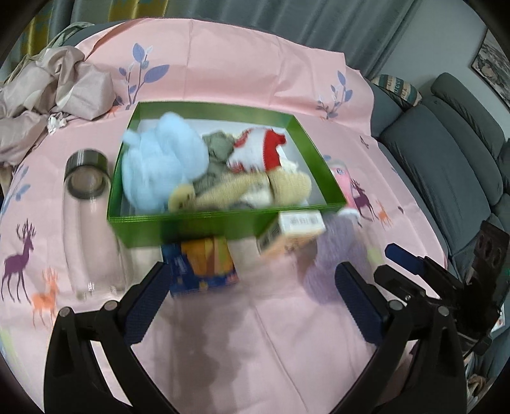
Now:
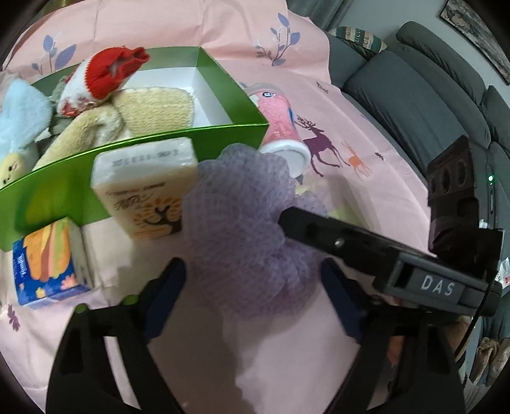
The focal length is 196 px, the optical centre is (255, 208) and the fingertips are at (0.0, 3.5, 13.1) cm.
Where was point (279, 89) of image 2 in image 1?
[345, 166]
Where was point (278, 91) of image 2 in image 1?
[345, 168]
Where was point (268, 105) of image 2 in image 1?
[341, 181]
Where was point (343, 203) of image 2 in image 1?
[371, 247]
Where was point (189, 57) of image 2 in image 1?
[282, 120]
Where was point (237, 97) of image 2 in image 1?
[328, 177]
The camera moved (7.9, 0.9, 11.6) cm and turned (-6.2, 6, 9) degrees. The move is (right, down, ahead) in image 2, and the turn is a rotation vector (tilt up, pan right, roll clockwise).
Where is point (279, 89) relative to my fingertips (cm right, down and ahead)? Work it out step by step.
In image 1: (345, 166)
Lens distortion: too large to triangulate
Depth by eye ≈ 19.6 cm
Right of the camera ≈ 2.7 cm
Down from the camera ≈ -13.7 cm
From the fingertips = (right, down, depth) − fingertips = (2.7, -13.7, 19.6) − (0.0, 3.5, 13.1) = (2.7, -17.2, 6.5) cm
Between the fingers? no
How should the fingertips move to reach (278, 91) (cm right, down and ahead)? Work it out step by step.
In image 1: (345, 168)
Lens distortion: too large to triangulate
Depth by eye ≈ 19.0 cm
Right of the camera ≈ 2.5 cm
Down from the camera ≈ -13.1 cm
From the fingertips = (right, down, depth) − fingertips = (2.5, -13.1, 19.0) − (0.0, 3.5, 13.1) = (2.5, -16.6, 5.9) cm
Between the fingers? no
